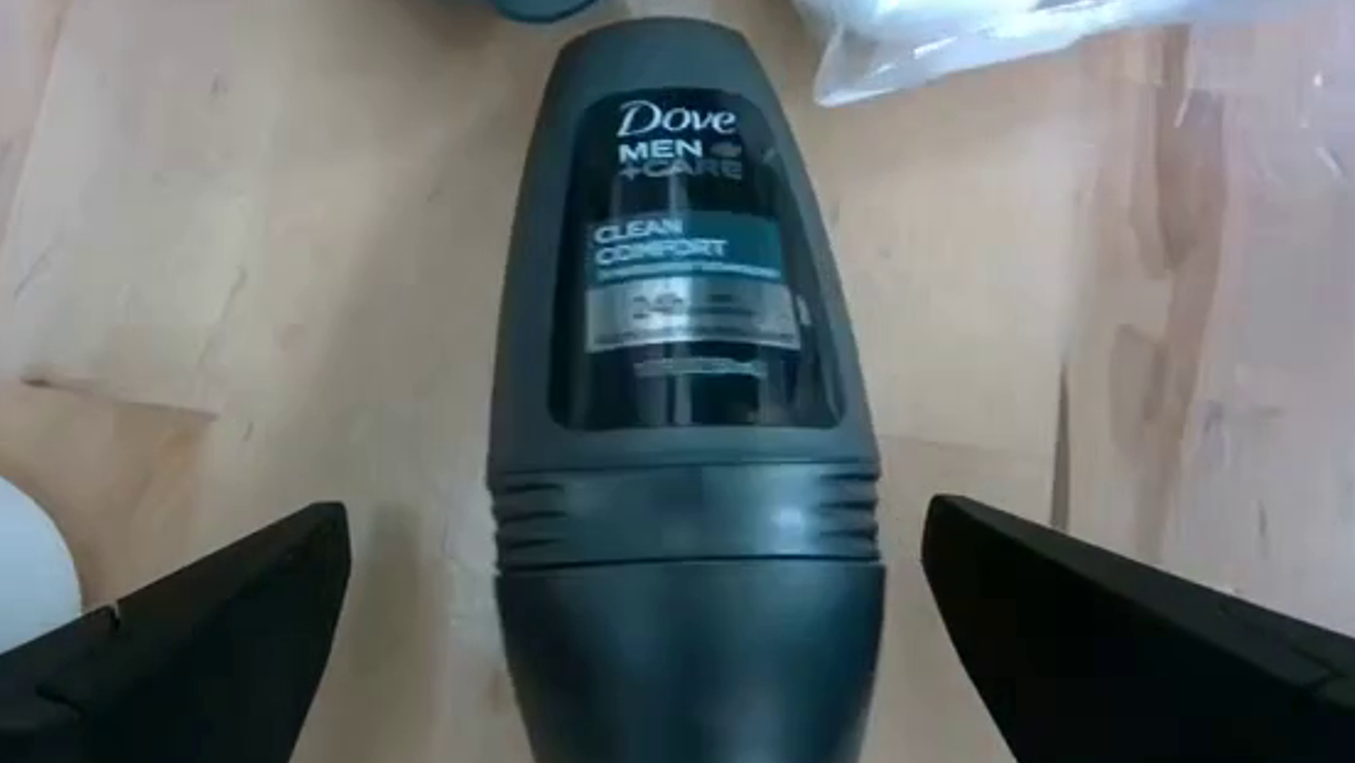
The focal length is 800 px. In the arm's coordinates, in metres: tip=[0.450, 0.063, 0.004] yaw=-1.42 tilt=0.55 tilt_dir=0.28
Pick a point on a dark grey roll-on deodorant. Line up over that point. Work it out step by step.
Dark grey roll-on deodorant: pixel (686, 391)
Spot straight below the gripper: (657, 542)
Offset right in the picture ≈ 0.003 m
Offset up in the picture ≈ 0.016 m
Picture right, in the arm's axes = (cos(yaw), sin(yaw)) = (cos(-1.42), sin(-1.42)) = (0.150, -0.989)
Picture up, in the arm's axes = (-sin(yaw), cos(yaw)) = (0.989, 0.150)
Move = offset right · picture right + offset up · picture up = 0.003 · (0.150, -0.989) + 0.016 · (0.989, 0.150) = (0.016, -0.001) m
New position = tip + move = (0.450, 0.063) + (0.016, -0.001) = (0.466, 0.062) m
Distance to move = √(0.016² + (-0.001)²) = 0.016 m
Already lined up (within 0.02 m)? 0.016 < 0.02, so yes
